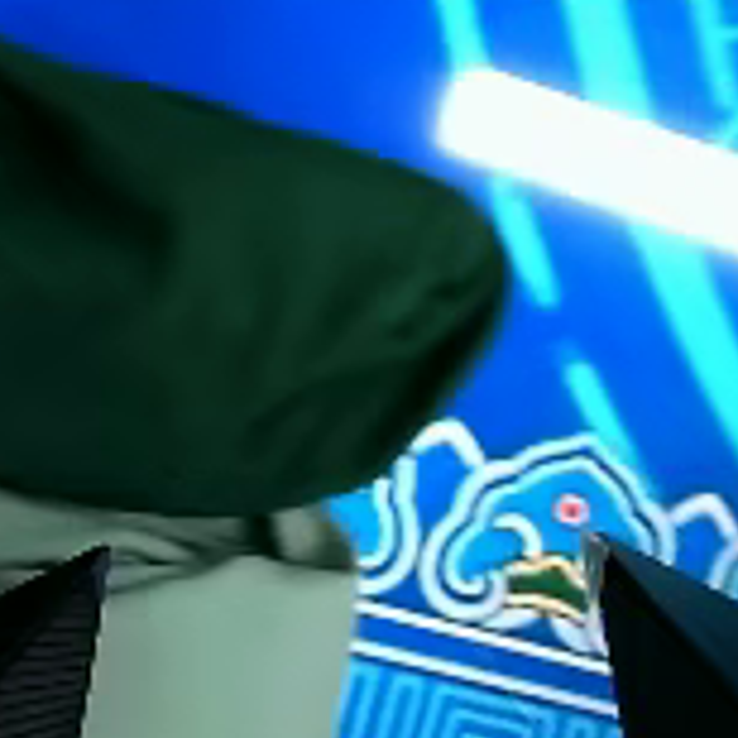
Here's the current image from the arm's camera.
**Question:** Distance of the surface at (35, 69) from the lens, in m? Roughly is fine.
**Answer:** 0.37 m

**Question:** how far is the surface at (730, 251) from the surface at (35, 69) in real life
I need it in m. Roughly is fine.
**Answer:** 0.25 m

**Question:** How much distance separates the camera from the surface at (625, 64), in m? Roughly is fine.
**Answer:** 0.41 m

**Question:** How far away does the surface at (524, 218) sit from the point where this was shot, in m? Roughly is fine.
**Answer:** 0.41 m

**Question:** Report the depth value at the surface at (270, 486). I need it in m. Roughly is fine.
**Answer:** 0.40 m

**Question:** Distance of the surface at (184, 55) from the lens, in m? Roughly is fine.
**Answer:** 0.38 m

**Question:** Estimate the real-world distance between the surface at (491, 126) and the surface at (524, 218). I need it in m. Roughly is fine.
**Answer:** 0.03 m

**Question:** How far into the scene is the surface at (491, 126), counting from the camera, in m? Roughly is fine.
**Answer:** 0.40 m

